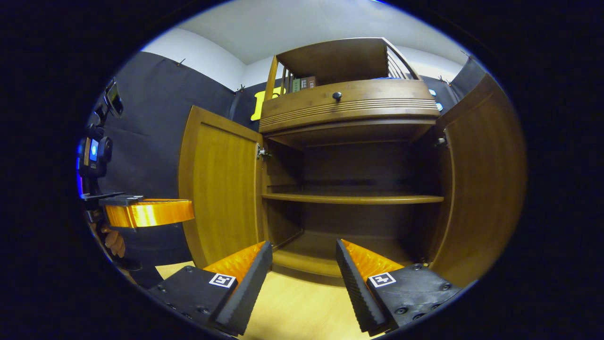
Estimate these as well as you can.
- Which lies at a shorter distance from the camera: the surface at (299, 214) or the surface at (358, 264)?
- The surface at (358, 264).
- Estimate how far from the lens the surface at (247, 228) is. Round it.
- Around 41 centimetres.
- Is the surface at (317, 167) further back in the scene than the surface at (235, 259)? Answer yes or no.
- Yes.
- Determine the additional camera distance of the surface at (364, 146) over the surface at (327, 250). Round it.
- Around 10 centimetres.
